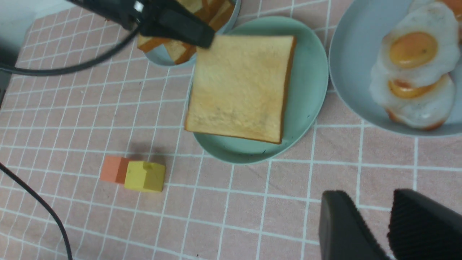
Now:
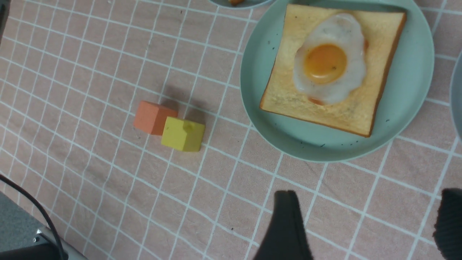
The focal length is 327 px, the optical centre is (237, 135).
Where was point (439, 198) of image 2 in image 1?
[363, 165]
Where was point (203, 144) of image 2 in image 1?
[165, 184]
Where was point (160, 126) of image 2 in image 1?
[123, 172]
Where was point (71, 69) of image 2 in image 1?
[49, 155]
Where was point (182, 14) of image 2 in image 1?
[140, 85]
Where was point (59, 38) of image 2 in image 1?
[39, 132]
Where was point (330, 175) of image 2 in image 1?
[274, 175]
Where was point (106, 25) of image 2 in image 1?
[79, 110]
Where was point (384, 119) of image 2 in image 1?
[305, 115]
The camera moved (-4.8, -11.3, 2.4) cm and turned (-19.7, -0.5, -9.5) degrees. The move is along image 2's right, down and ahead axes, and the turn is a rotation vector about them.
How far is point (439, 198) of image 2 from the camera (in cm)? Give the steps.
Match in image 1: (363, 165)
Lens distortion: small
With the camera's turn undone = (363, 165) rotated by (19.7, 0.5, 9.5) degrees = (371, 73)
Shift in y = 73 - 198 = -125 px
Pixels from centre = 73 - 135 = -62 px
Depth = (focal length · move down - pixels from centre · move ahead) / shift = (327 · (-11.3) - (-62) · 2.4) / (-125) = (-3695.1 - (-148.8)) / (-125) = -3546.3 / (-125) = 28.4 cm
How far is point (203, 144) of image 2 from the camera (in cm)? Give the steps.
Match in image 1: (165, 184)
Lens distortion: small
With the camera's turn undone = (165, 184) rotated by (19.7, 0.5, 9.5) degrees = (169, 58)
Shift in y = 58 - 144 = -86 px
Pixels from centre = 58 - 135 = -77 px
Depth = (focal length · move down - pixels from centre · move ahead) / shift = (327 · (-11.3) - (-77) · 2.4) / (-86) = (-3695.1 - (-184.8)) / (-86) = -3510.3 / (-86) = 40.8 cm
